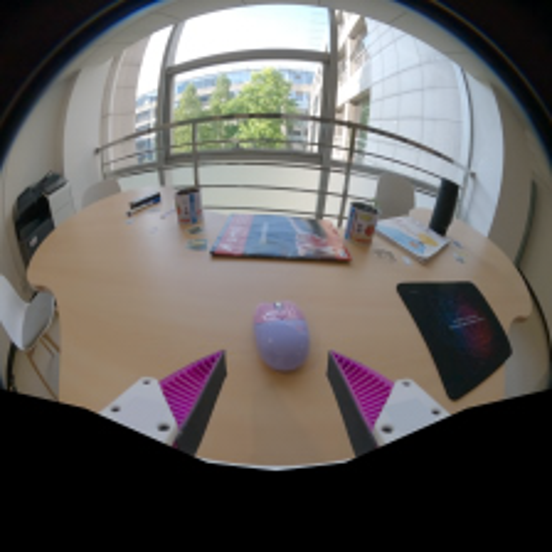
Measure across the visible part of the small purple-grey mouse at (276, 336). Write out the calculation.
Real span ≈ 5.8 cm
Edge pixels: (256, 340), (307, 332)
Span in pixels = √((307 - 256)² + (340 - 332)²) = 52 px
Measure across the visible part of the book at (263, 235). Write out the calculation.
Real span ≈ 27.6 cm
Edge pixels: (221, 234), (341, 239)
Span in pixels = √((341 - 221)² + (239 - 234)²) = 120 px
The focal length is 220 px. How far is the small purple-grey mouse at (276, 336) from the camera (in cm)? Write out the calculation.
Depth = focal length · real span / span in pixels = 220 · 5.8 / 52 = 24.5 cm
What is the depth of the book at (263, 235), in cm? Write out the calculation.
Depth = focal length · real span / span in pixels = 220 · 27.6 / 120 = 50.6 cm
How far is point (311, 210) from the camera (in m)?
1.831
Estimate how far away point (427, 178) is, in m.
1.523
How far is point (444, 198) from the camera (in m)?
0.538
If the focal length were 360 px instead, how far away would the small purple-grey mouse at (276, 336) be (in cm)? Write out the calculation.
Depth = focal length · real span / span in pixels = 360 · 5.8 / 52 = 40.2 cm
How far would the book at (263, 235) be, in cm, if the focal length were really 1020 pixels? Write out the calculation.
Depth = focal length · real span / span in pixels = 1020 · 27.6 / 120 = 234.6 cm
